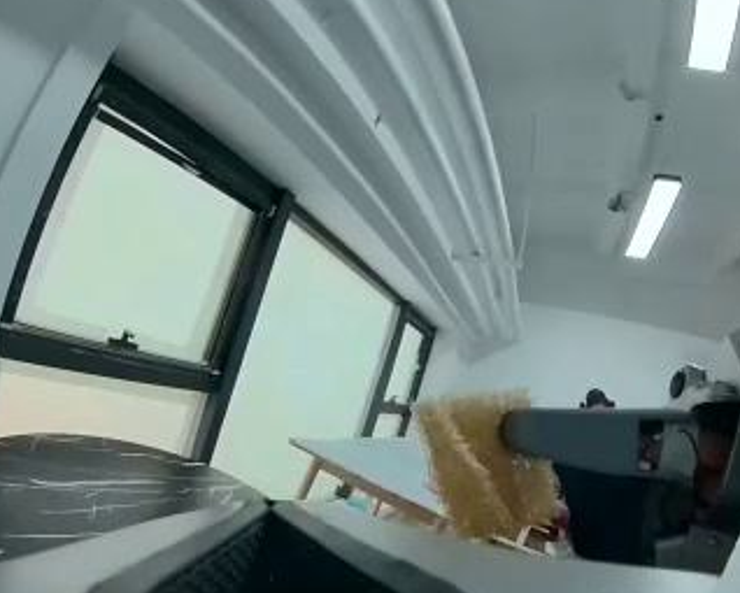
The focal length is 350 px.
Is the point at (96,389) or the point at (510,519) the nearer one?
A. the point at (96,389)
B. the point at (510,519)
B
Is the point at (501,280) or the point at (273,124) the nearer one?
A. the point at (501,280)
B. the point at (273,124)
B
Is the point at (178,475) or the point at (534,310) the nearer one?
A. the point at (534,310)
B. the point at (178,475)
B
Camera distance of the point at (492,187)?
A. 0.44 meters
B. 0.23 meters
C. 1.57 meters
D. 0.83 meters
C
Estimate the distance that separates the point at (501,280) and the point at (492,187).
A. 1.35 meters
B. 0.70 meters
A
